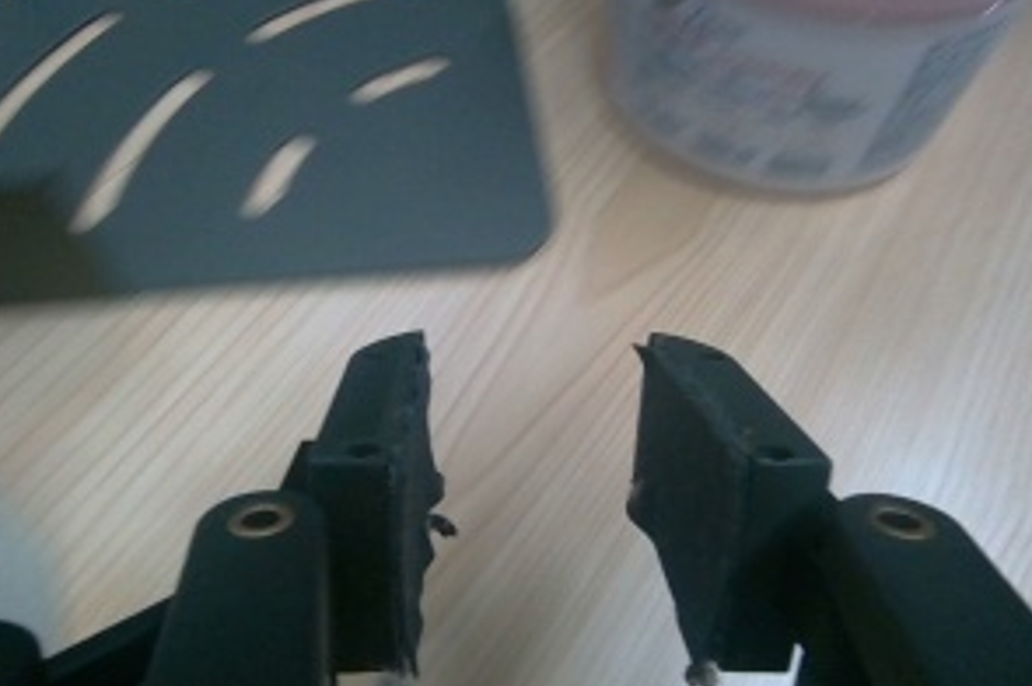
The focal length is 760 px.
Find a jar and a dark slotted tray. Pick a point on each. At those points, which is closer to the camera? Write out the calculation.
Jar: pixel (795, 64), depth ≈ 15.8 cm
Dark slotted tray: pixel (127, 57), depth ≈ 21.3 cm
Depths: 15.8 < 21.3
Answer: jar
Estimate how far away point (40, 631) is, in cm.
13.7
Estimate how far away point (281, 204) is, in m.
0.186
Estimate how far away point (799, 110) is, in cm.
16.6
